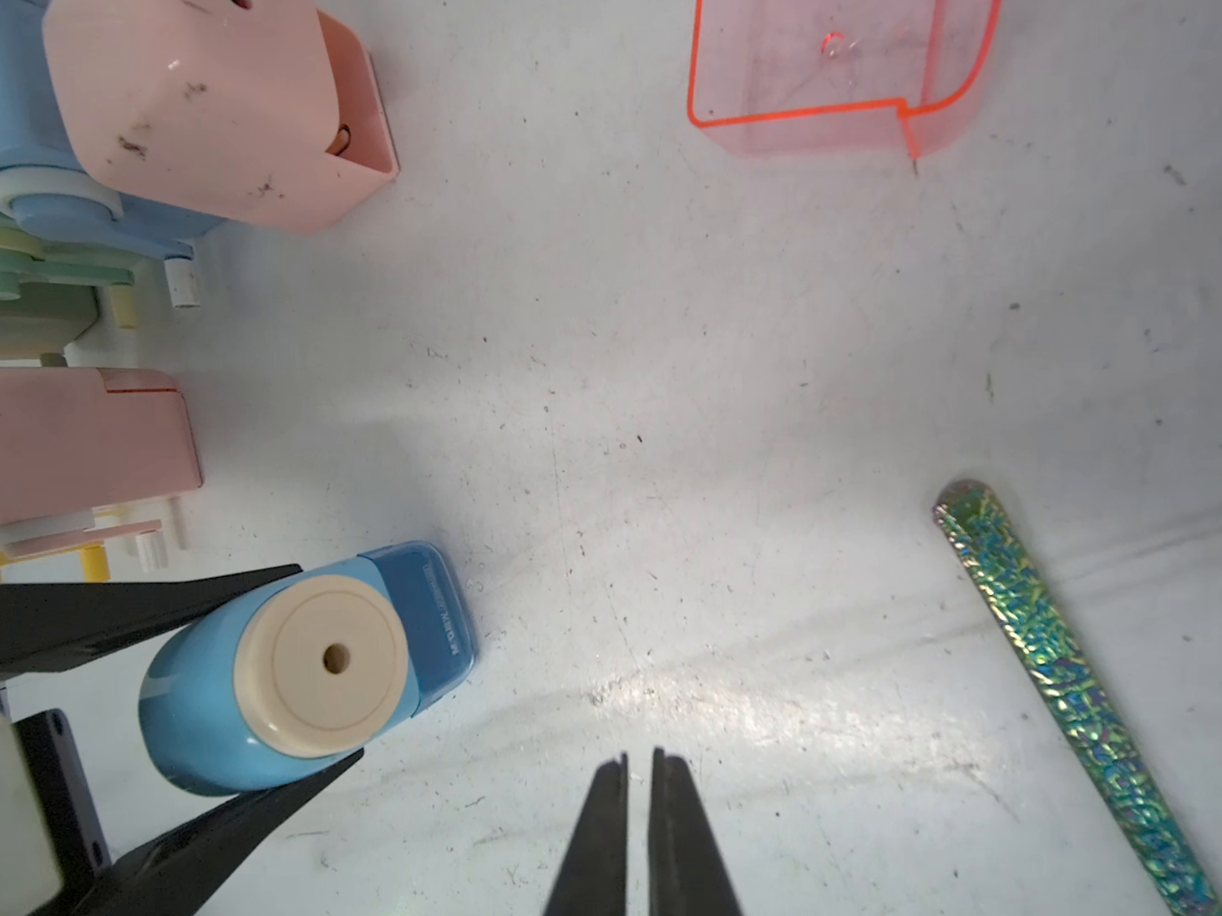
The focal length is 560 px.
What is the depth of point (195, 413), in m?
0.294
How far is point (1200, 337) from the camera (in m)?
0.119
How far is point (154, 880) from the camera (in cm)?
14.5
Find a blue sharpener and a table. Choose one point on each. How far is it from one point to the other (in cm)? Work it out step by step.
Blue sharpener: pixel (209, 705), depth ≈ 14.2 cm
Table: pixel (728, 404), depth ≈ 16.6 cm
Difference across the image ≈ 15.4 cm
Depth difference = 16.6 - 14.2 = 2.4 cm
Straight-line distance = √(difference across the image² + depth difference²) = √(15.4² + 2.4²) = 15.6 cm
